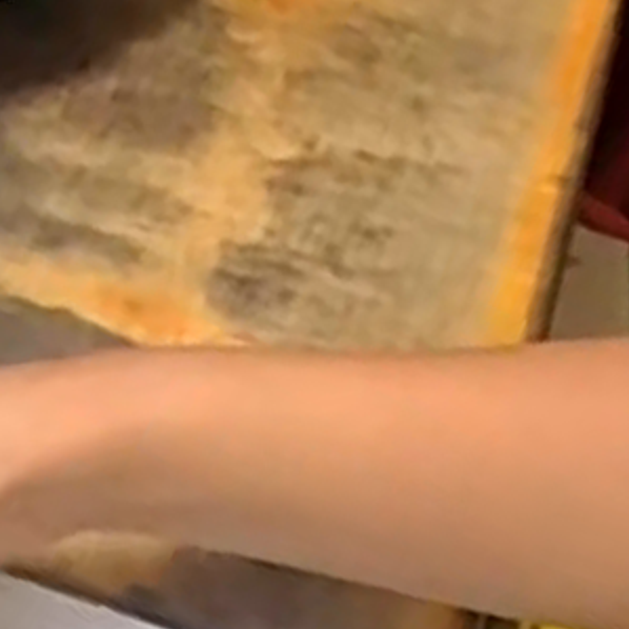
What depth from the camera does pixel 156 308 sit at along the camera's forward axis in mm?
520

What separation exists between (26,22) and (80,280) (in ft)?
0.372

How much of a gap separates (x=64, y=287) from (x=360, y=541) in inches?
6.75

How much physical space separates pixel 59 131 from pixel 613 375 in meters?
0.238

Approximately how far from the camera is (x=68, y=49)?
56.8 centimetres

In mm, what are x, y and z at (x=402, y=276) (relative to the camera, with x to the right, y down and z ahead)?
(29, -13, 525)

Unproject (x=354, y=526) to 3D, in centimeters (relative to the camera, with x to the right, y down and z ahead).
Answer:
(1.0, 5.1, 38.9)

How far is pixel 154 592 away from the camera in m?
0.472

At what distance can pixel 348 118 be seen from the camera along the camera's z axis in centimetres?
55.7

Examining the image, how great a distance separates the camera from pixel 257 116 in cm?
55.4

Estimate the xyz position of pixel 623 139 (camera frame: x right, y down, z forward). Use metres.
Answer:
(0.253, -0.143, 1.284)

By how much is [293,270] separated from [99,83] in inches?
4.00

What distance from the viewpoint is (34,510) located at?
37.6 cm

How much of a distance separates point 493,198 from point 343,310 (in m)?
0.069

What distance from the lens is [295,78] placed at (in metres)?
0.563

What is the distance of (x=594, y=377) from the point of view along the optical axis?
396 mm

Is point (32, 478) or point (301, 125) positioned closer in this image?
point (32, 478)

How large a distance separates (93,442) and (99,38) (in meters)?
0.241

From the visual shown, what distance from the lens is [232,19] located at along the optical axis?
576mm
